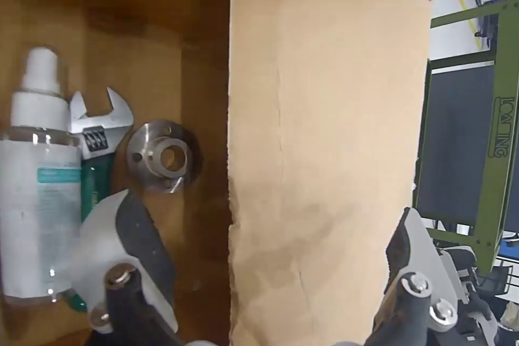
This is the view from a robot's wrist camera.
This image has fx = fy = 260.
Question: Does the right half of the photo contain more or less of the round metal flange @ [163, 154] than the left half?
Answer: less

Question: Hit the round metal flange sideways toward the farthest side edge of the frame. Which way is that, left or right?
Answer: right

